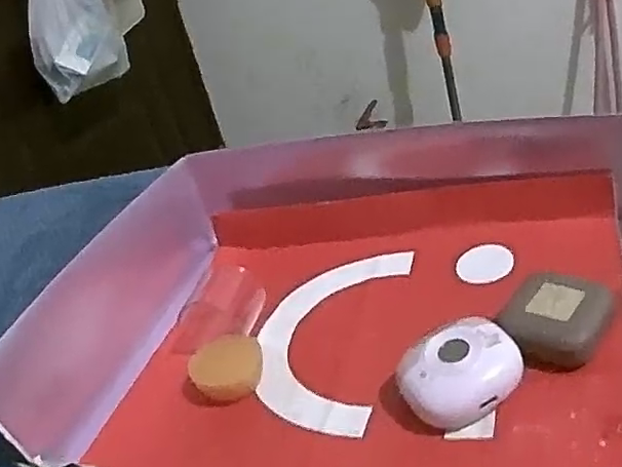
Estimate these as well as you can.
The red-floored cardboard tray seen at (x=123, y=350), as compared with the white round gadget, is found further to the left in the image.
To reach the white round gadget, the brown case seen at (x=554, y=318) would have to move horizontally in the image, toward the left.
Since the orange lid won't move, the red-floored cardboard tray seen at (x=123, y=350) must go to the right in the image to meet it.
